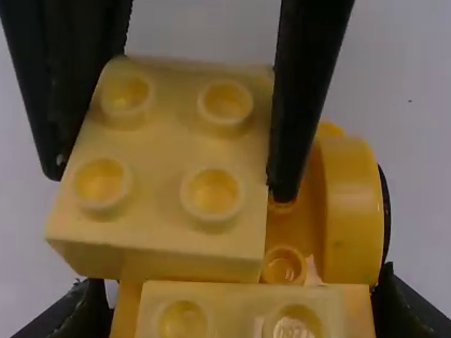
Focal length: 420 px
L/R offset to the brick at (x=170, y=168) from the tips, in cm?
1.0 cm to the left.

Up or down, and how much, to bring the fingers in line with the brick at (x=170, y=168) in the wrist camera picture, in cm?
4.0 cm up.

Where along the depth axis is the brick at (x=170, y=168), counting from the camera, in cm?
About 6.9 cm.

